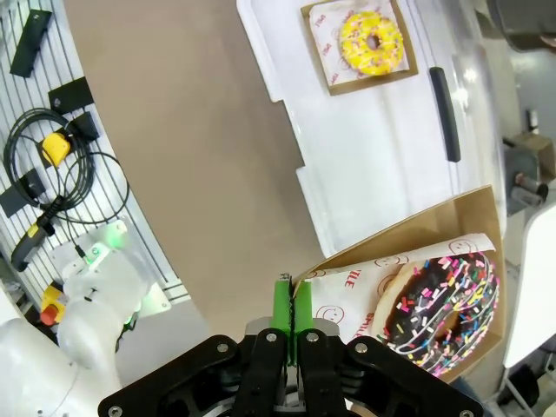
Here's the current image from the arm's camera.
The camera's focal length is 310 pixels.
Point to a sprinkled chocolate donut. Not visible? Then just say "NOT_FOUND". column 443, row 303
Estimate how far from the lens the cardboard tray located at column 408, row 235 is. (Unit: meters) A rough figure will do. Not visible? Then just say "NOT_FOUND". 0.19
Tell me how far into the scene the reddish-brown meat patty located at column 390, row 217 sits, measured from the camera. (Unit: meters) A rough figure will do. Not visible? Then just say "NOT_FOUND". NOT_FOUND
